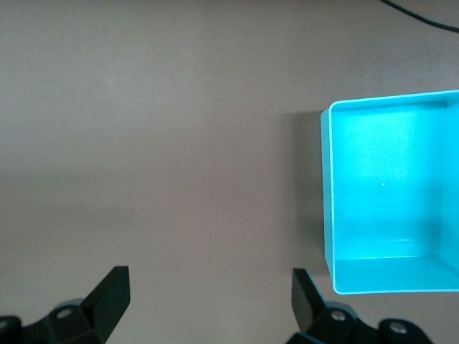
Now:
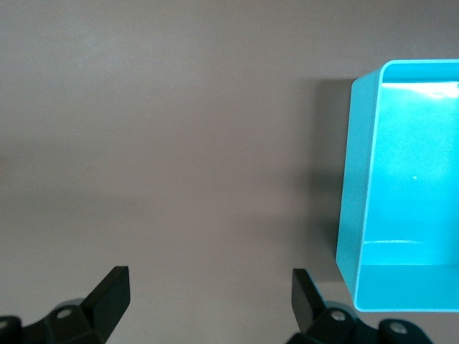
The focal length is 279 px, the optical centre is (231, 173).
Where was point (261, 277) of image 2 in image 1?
[264, 272]
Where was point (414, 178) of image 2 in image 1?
[383, 184]
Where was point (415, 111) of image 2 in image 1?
[375, 131]
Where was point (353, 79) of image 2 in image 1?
[321, 111]
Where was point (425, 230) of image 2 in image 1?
[398, 227]
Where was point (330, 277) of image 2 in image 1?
[320, 271]
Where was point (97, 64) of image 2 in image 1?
[131, 116]
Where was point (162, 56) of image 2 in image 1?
[176, 106]
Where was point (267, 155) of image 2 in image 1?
[259, 173]
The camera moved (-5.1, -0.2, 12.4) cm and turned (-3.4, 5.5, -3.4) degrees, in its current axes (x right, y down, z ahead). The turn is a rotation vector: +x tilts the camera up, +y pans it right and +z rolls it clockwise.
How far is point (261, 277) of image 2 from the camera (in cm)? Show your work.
Same point in image 1: (264, 272)
Lens distortion: small
With the camera's turn undone = (264, 272) rotated by (3.4, -5.5, 3.4) degrees = (231, 254)
Disparity in x = 231 - 261 = -30 px
Pixels from centre = 231 - 231 = 0 px
Depth = (focal length * move right - pixels from centre * move ahead) / disparity = (279 * (-5.1) - 0 * 12.4) / (-30) = (-1422.9 - 0) / (-30) = -1422.9 / (-30) = 47.4 cm
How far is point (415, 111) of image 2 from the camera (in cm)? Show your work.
Same point in image 1: (375, 131)
Lens distortion: small
With the camera's turn undone = (375, 131) rotated by (3.4, -5.5, 3.4) degrees = (346, 124)
Disparity in x = 346 - 415 = -69 px
Pixels from centre = 346 - 231 = 115 px
Depth = (focal length * move right - pixels from centre * move ahead) / disparity = (279 * (-5.1) - 115 * 12.4) / (-69) = (-1422.9 - 1426) / (-69) = -2848.9 / (-69) = 41.3 cm
